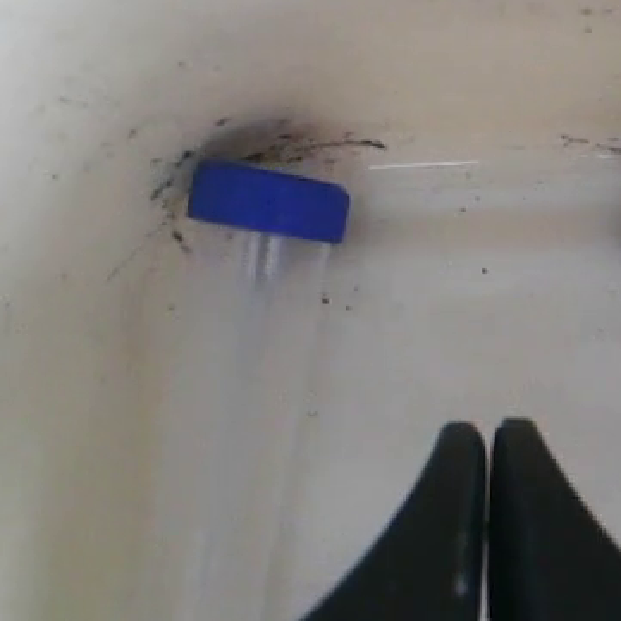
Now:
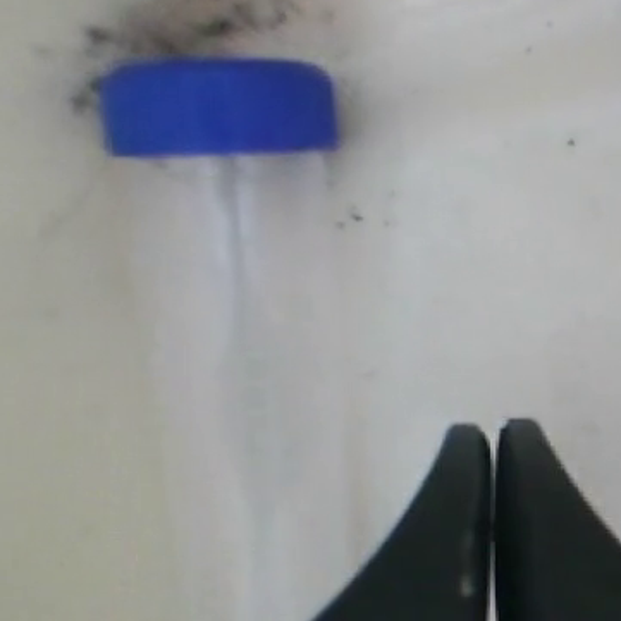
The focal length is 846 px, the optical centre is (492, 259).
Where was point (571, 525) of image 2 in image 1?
on the gripper
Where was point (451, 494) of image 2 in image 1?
on the gripper
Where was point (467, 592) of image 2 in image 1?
on the gripper
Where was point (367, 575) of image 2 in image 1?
on the gripper
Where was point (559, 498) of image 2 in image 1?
on the gripper
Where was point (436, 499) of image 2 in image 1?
on the gripper
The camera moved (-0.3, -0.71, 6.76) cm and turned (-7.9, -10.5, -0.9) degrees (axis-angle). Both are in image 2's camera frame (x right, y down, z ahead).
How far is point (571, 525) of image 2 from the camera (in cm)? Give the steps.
In image 1: it moves with the camera, so can't triangulate
Depth ≈ 8.8 cm
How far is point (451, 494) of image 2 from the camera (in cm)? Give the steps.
In image 1: it moves with the camera, so can't triangulate
Depth ≈ 9.4 cm
